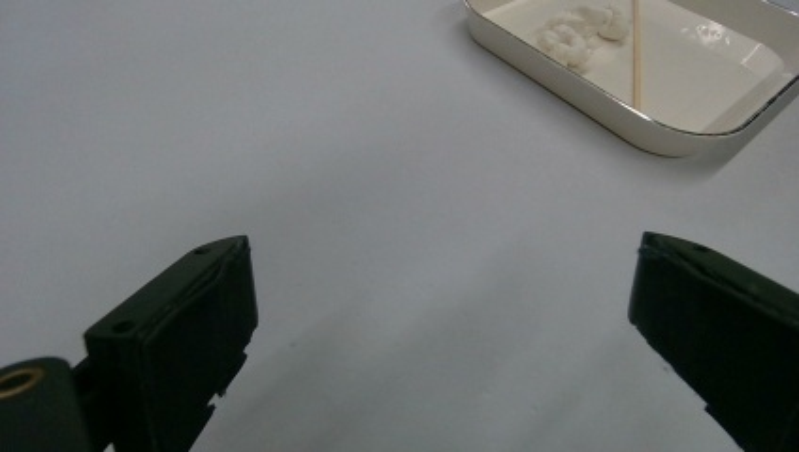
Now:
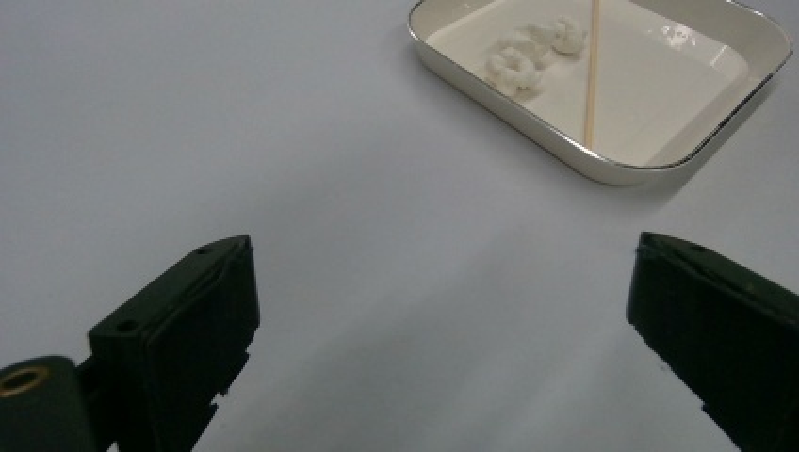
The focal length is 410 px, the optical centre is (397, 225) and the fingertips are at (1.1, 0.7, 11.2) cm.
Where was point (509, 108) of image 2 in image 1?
[564, 76]
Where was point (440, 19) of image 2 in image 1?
[492, 0]
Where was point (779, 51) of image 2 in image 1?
out of view
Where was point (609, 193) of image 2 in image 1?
[657, 164]
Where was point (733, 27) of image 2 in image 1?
[768, 26]
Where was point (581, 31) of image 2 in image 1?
[627, 17]
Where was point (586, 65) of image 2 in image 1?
[630, 50]
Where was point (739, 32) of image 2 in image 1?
[774, 31]
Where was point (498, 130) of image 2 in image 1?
[549, 100]
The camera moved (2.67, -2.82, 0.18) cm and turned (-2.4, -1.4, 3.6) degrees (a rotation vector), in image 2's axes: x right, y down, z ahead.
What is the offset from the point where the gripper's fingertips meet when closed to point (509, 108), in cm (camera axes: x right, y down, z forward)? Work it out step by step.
Match in image 1: (564, 76)
Lens distortion: small
Corrected for the turn = (564, 76) rotated by (2.4, 1.4, -3.6) degrees = (568, 44)
Shift in y = 44 - 108 = -64 px
Pixels from centre = 44 - 225 = -181 px
Depth = (focal length × move down - pixels from centre × move ahead) / shift = (410 × (-2.82) - (-181) × 0.18) / (-64) = (-1156.2 - (-32.58)) / (-64) = -1123.62 / (-64) = 17.6 cm
Right of the camera = (x - centre x) × depth / focal length = (509 - 397) × 17.6 / 410 = 4.8 cm
Down from the camera = (y - centre y) × depth / focal length = (108 - 225) × 17.6 / 410 = -5.0 cm
From the fingertips = (right, down, depth) - fingertips = (4.8, -5.0, 17.6) - (1.1, 0.7, 11.2) = (3.7, -5.7, 6.4) cm
Would closing now pinch that exact spot? no
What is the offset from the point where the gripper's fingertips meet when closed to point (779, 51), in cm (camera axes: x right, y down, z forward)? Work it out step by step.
Match in image 1: out of view, so can't triangulate
Depth ≈ 19.8 cm
Right of the camera ≈ 18.6 cm
Down from the camera ≈ -8.5 cm
From the fingertips = (right, down, depth) - fingertips = (18.6, -8.5, 19.8) - (1.1, 0.7, 11.2) = (17.5, -9.2, 8.6) cm
Would closing now pinch that exact spot? no
